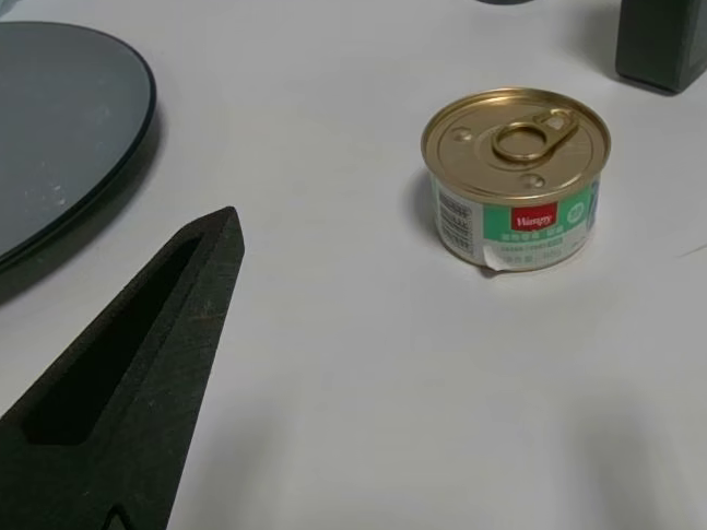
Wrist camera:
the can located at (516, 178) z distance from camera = 26 cm
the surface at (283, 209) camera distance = 33 cm
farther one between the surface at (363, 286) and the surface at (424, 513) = the surface at (363, 286)
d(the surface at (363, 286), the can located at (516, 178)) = 7 cm
